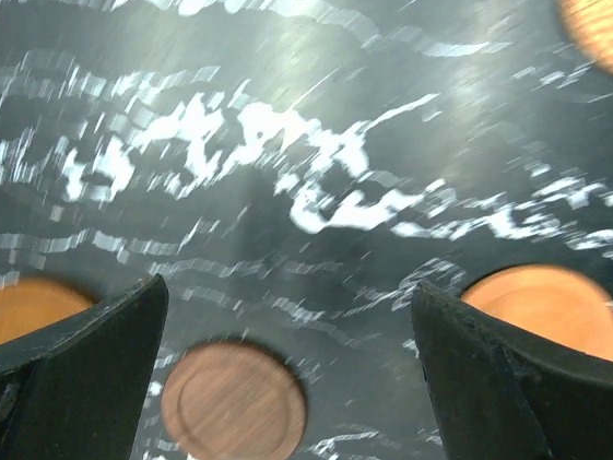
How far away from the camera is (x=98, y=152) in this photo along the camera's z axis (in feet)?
0.761

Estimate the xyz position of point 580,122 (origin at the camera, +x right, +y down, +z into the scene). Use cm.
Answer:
(13.3, -5.2, 21.2)

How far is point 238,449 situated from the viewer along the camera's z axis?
259 mm

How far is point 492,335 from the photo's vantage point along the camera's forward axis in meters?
0.094

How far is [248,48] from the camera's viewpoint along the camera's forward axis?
21.6 centimetres

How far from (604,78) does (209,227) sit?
0.689ft

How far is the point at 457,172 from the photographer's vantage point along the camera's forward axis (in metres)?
0.221

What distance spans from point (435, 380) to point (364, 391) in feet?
0.455

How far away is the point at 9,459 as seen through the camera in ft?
0.221

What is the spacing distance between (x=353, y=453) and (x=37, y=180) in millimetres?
248

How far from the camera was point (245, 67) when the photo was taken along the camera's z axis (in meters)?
0.217

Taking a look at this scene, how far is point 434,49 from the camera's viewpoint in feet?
0.688

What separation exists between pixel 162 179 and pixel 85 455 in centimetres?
16.4

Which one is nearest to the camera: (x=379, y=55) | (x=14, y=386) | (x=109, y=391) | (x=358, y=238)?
(x=14, y=386)

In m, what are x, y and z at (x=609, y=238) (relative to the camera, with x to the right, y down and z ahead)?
(0.155, 0.005, 0.223)

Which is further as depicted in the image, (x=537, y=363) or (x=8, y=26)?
(x=8, y=26)

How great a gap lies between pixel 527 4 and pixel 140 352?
222mm

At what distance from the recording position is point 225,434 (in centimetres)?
25.8

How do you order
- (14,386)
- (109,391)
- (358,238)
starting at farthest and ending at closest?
(358,238) → (109,391) → (14,386)

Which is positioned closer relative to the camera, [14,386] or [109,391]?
[14,386]

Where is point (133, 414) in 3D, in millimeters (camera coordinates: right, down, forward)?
(-49, 53, 119)

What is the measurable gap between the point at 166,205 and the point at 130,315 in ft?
0.420

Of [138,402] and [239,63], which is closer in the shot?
[138,402]
